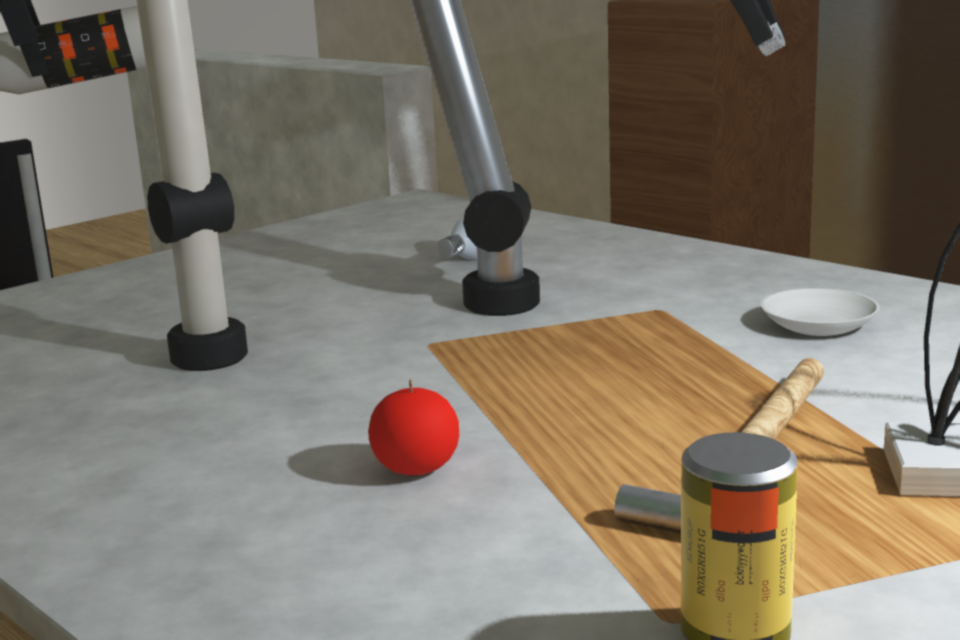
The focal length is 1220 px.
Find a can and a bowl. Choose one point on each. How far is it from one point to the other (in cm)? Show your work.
Can: pixel (737, 538), depth ≈ 69.0 cm
Bowl: pixel (819, 310), depth ≈ 131.0 cm
Offset in the image plane ≈ 25.7 cm
Depth offset = 131.0 - 69.0 = 62.0 cm
Total distance = √(offset in the image plane² + depth offset²) = √(25.7² + 62.0²) = 67.1 cm
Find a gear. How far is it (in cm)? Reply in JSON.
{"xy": [773, 43], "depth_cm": 125.4}
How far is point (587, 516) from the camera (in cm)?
90.2
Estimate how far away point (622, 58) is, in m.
2.752
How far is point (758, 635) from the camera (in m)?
0.709
